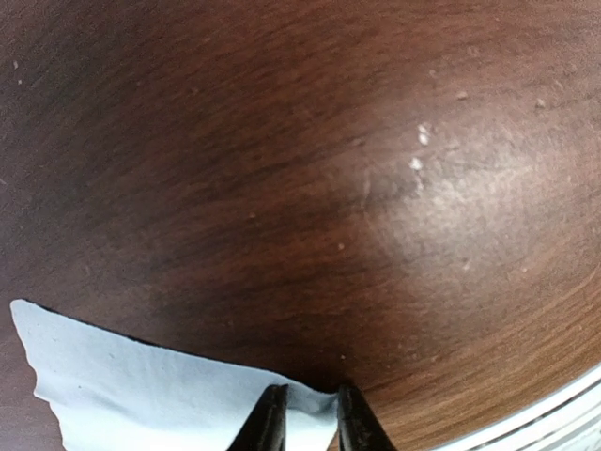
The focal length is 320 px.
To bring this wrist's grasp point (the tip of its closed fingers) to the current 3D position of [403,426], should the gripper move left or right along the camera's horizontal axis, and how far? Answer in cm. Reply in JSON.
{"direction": "right", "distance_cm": 3.4}

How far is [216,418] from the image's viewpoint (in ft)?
0.320

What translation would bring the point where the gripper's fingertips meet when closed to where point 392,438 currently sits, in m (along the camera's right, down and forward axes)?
(0.032, 0.027, 0.011)

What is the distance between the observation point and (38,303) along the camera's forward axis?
0.275 ft

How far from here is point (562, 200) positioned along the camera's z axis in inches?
2.64

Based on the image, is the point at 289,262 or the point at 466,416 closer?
the point at 289,262

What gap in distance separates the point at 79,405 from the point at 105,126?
0.124 m

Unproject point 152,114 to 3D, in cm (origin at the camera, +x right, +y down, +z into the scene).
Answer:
(-3.5, -2.7, 6.1)

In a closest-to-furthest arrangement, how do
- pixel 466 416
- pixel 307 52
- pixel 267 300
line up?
1. pixel 307 52
2. pixel 267 300
3. pixel 466 416

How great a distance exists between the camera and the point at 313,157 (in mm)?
65

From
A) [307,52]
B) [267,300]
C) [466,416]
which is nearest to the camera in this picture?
[307,52]

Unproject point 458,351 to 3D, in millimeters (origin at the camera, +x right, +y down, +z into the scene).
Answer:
(46, 36, 86)

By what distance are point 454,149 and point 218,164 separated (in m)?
0.052

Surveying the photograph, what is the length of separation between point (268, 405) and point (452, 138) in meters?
0.081

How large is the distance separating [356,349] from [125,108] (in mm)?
87

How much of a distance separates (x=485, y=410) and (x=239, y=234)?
114 mm

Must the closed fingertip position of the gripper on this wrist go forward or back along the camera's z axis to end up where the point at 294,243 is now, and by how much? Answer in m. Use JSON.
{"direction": "back", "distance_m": 0.020}

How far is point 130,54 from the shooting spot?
0.183 feet

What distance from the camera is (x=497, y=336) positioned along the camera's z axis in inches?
3.31

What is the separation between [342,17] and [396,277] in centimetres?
6.1

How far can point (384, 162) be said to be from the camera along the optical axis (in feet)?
0.214

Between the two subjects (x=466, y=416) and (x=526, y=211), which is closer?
(x=526, y=211)

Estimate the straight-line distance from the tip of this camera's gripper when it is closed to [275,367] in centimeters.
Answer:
1.8

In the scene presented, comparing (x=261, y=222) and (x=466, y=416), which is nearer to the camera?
(x=261, y=222)

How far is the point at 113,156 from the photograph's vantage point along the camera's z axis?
2.56 inches

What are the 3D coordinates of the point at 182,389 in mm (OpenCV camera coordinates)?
(-43, 52, 93)

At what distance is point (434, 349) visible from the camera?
3.35 inches
